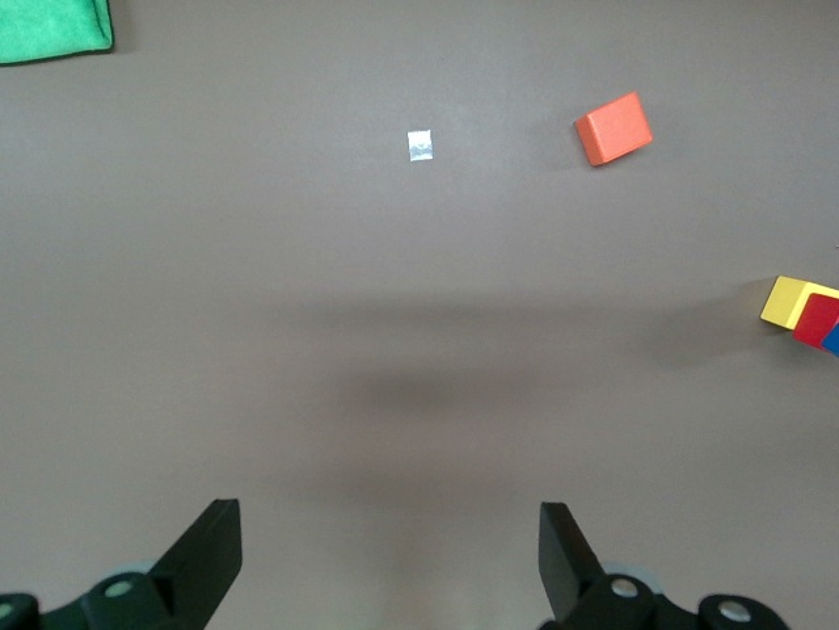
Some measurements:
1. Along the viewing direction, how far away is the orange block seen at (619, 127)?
0.474 m
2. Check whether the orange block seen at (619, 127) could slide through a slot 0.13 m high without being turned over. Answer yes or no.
Yes
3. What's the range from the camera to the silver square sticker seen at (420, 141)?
0.535 m
